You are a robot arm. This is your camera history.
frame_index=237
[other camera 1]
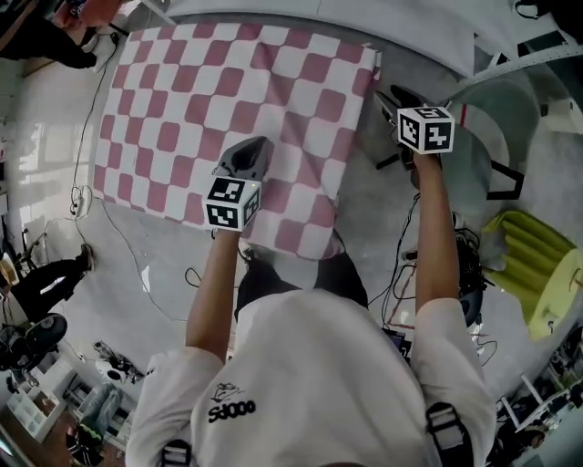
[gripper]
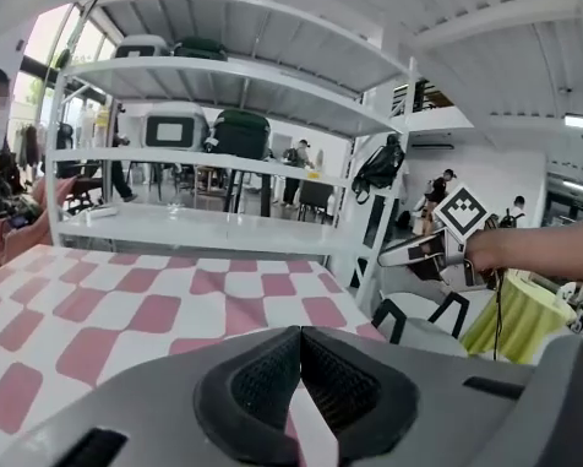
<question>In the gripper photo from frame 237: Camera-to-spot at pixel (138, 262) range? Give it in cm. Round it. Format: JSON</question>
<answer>{"value_cm": 34}</answer>
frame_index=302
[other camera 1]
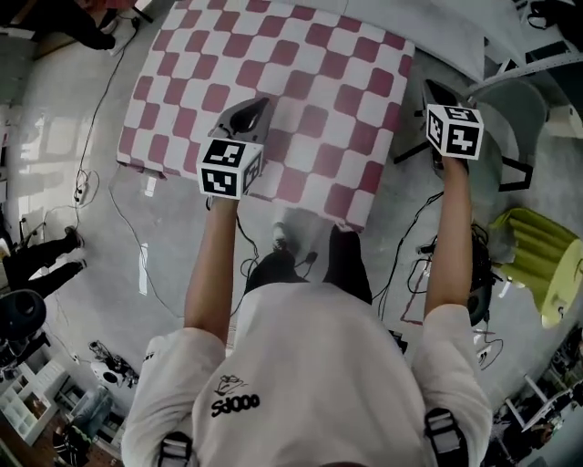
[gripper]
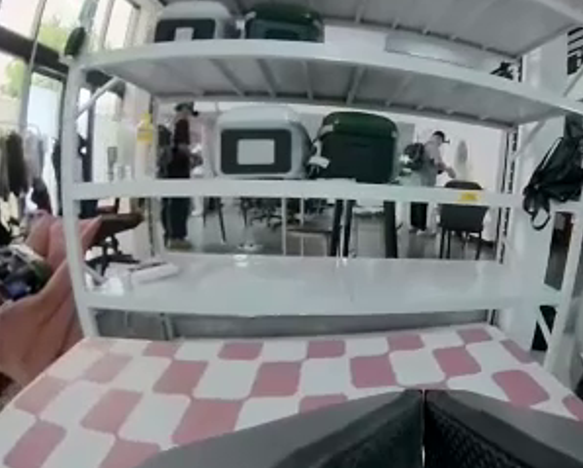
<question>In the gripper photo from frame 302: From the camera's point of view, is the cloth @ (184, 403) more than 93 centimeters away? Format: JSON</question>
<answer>{"value": false}</answer>
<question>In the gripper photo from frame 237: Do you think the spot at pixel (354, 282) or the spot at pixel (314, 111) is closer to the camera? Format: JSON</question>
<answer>{"value": "spot at pixel (314, 111)"}</answer>
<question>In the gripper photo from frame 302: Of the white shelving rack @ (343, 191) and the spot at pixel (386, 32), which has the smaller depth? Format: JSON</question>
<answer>{"value": "white shelving rack @ (343, 191)"}</answer>
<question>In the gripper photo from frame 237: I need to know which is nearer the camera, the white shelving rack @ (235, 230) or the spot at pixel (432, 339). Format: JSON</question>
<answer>{"value": "spot at pixel (432, 339)"}</answer>
